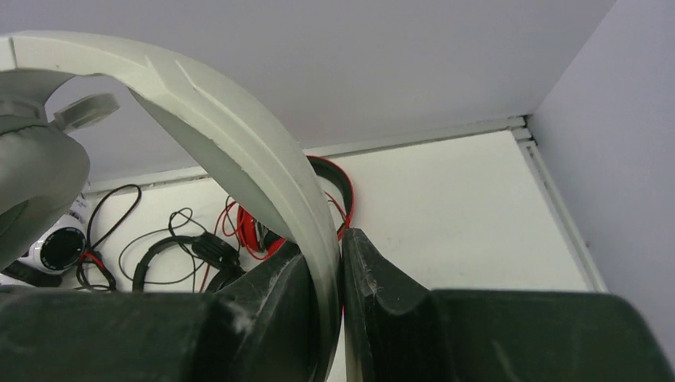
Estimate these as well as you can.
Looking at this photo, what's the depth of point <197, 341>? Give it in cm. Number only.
3.0
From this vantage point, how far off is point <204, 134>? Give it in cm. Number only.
8.9
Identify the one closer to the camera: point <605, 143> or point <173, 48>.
point <173, 48>
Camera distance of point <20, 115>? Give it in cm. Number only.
11.1
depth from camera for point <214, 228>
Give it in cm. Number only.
57.7
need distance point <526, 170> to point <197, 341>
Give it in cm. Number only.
67.7
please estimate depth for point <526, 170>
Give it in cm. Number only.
60.7
